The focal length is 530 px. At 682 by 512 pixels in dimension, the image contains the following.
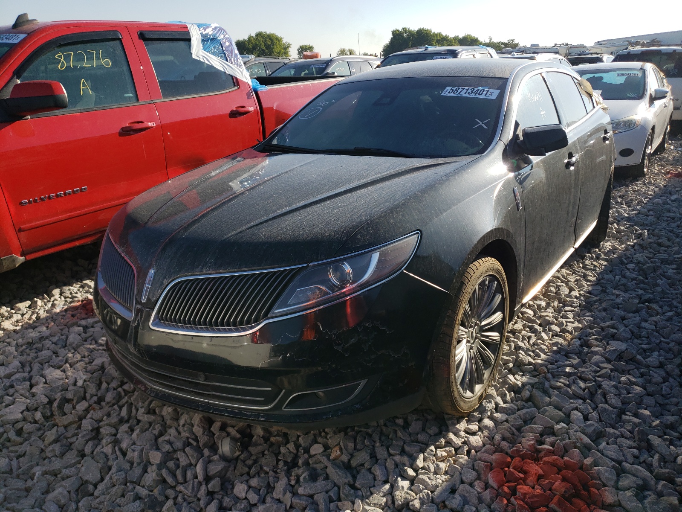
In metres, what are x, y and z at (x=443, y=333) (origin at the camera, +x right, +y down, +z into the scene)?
(0.43, 0.33, 2.25)

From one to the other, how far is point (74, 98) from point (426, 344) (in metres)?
3.28

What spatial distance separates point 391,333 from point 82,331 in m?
2.48

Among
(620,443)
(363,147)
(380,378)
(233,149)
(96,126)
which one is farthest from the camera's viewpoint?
(233,149)

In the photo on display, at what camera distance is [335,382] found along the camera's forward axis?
2037mm

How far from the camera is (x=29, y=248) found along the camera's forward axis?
367 cm

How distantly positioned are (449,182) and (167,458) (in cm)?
184

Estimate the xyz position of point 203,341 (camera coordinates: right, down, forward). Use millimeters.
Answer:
(-525, 329, 2043)

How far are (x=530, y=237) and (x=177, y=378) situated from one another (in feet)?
6.50

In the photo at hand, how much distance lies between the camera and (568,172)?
3482mm

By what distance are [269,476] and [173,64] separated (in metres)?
3.67

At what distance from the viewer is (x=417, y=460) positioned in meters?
2.41

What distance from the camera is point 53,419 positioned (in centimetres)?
281

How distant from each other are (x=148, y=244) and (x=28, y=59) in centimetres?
230

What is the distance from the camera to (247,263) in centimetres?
206

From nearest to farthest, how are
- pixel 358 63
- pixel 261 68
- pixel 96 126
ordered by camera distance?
pixel 96 126
pixel 358 63
pixel 261 68

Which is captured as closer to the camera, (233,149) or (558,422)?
(558,422)

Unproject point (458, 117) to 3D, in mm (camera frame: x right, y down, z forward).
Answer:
(676, -796, 3068)

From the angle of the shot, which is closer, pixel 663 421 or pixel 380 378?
pixel 380 378

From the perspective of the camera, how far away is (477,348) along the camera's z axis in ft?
8.66

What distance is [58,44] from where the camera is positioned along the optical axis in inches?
152

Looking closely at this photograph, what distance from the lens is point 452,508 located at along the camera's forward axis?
2162mm

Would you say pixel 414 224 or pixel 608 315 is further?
pixel 608 315
